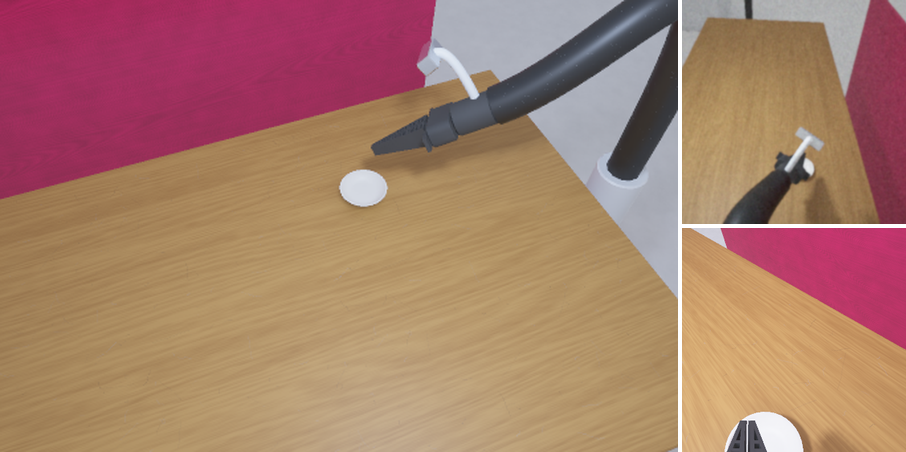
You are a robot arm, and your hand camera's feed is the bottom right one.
In three-dimensional space, how far apart are the bowl located at (776, 445) and the surface at (814, 325)? Use mm. 193
Check which of the surface at (864, 236) and the bowl located at (776, 445) is farther from the camera. surface at (864, 236)
Could you estimate how much farther the surface at (820, 378) is from the camera than the surface at (859, 428)? Use mm. 45
What distance separates the surface at (781, 382) from the camera? Use mm. 306
Identify whichever of the surface at (814, 325) and the surface at (843, 434) lies farther from the camera. surface at (814, 325)
